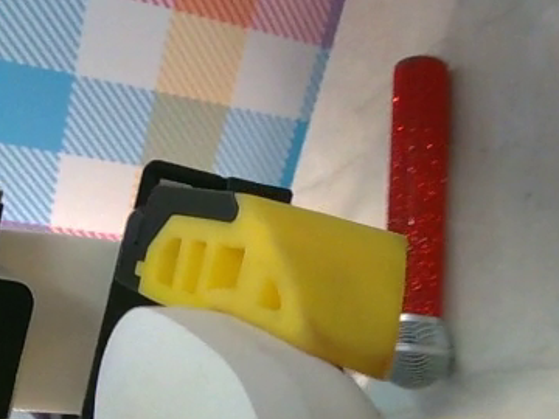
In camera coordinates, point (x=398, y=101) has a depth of 45.7 centimetres.
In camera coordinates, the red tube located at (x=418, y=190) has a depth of 43.3 centimetres.
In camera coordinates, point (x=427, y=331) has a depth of 40.3 centimetres.
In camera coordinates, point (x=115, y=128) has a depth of 65.9 centimetres.
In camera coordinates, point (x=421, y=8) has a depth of 51.2 centimetres.
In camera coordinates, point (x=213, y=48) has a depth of 66.7 centimetres.
